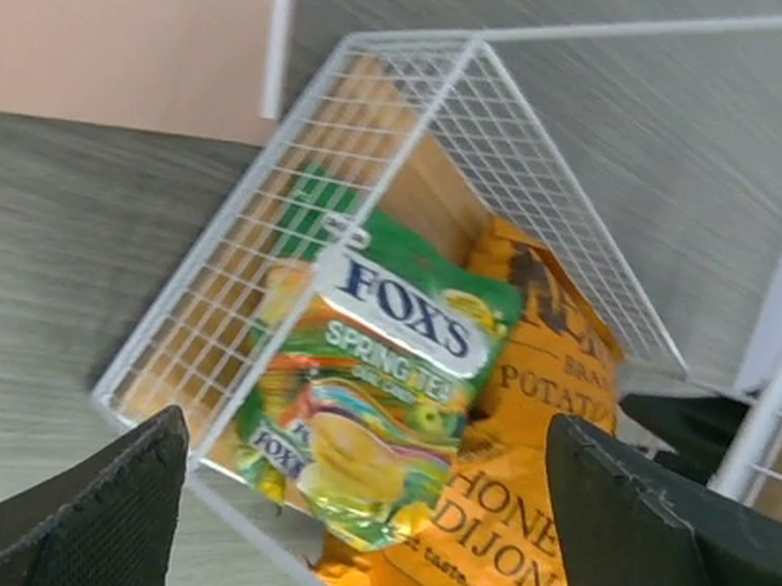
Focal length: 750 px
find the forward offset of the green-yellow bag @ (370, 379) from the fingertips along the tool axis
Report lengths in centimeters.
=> 10.3 cm
